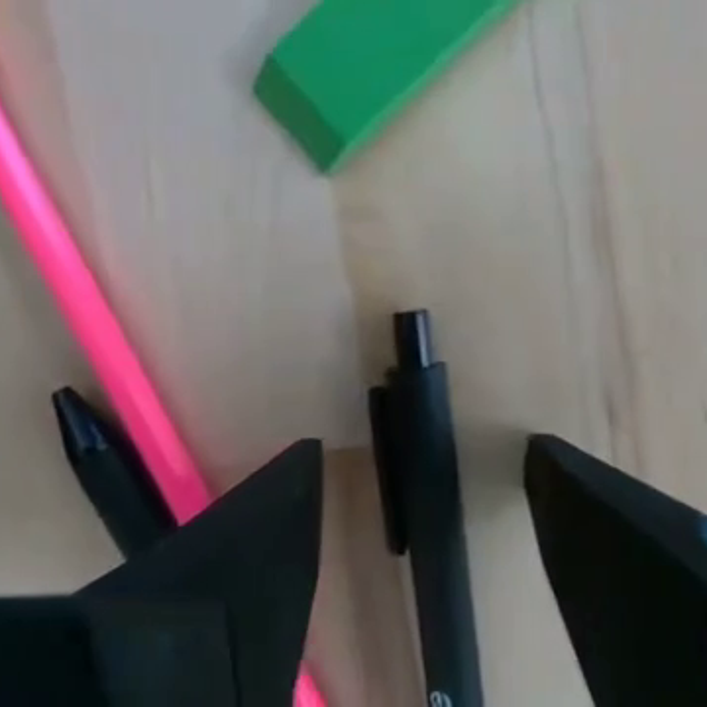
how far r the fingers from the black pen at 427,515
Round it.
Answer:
1 centimetre
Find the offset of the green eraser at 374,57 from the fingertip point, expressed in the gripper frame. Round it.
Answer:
left 1 centimetre; up 6 centimetres; forward 1 centimetre
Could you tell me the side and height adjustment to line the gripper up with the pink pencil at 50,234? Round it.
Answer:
left 6 centimetres; up 4 centimetres
